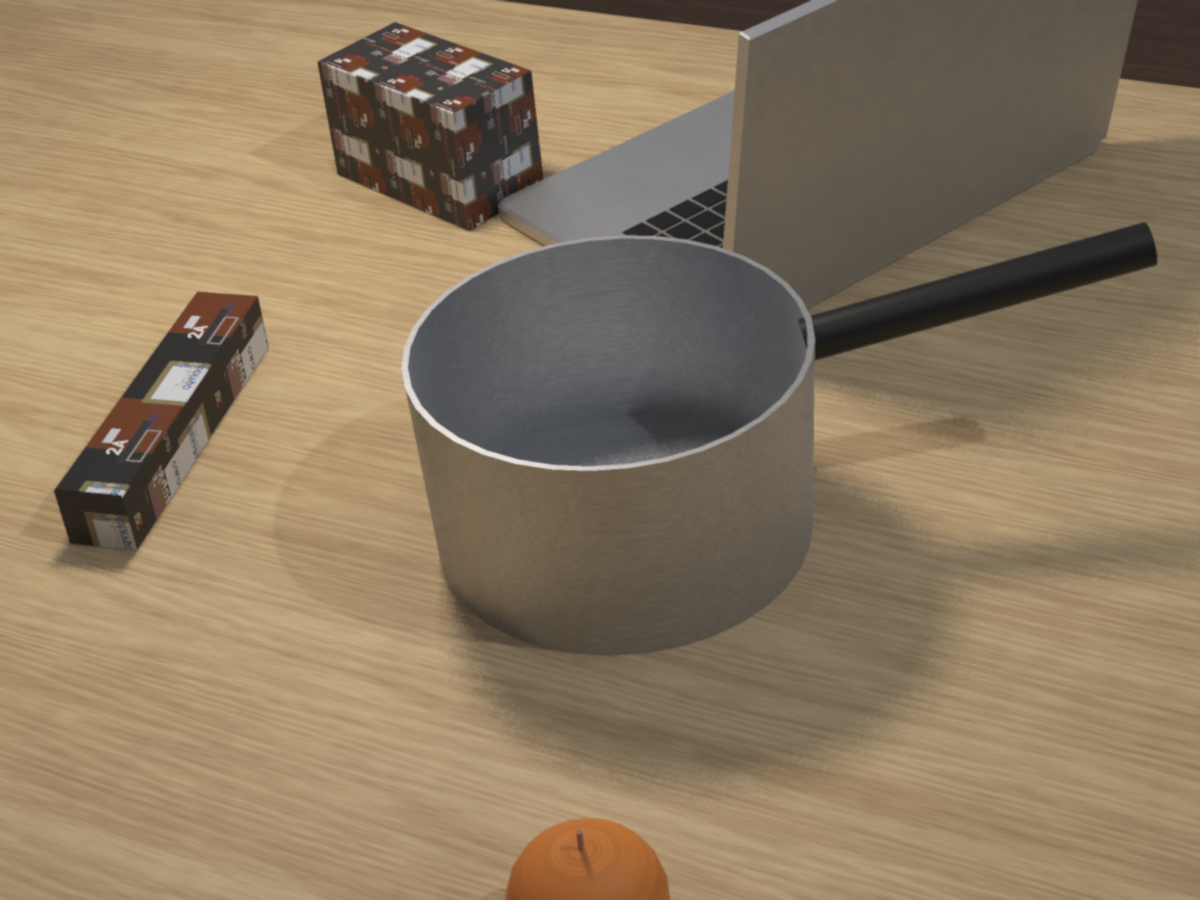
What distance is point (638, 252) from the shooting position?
1064 mm

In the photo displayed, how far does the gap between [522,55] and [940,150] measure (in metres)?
0.414

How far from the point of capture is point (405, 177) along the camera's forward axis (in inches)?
52.07

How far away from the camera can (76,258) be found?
1317mm

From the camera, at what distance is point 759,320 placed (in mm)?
1046

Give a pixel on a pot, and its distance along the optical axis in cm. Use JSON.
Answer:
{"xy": [646, 391], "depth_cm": 111.5}

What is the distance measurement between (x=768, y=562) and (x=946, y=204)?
0.350 metres

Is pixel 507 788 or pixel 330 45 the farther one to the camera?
pixel 330 45

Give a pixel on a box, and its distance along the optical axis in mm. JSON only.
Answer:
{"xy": [162, 422], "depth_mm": 1097}

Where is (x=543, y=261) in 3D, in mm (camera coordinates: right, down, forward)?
(-30, -98, 1062)

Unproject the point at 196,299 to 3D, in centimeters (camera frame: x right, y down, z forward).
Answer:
(-23.7, -8.8, 119.4)

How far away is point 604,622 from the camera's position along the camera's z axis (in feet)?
3.160

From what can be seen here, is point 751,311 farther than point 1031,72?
No

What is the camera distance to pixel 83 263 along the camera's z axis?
1311 millimetres

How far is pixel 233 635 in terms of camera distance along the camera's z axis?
39.79 inches

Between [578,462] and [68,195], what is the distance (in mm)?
490

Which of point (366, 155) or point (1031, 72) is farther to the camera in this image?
point (366, 155)

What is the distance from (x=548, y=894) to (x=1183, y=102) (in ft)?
2.667

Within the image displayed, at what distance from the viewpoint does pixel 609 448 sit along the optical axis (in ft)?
3.614
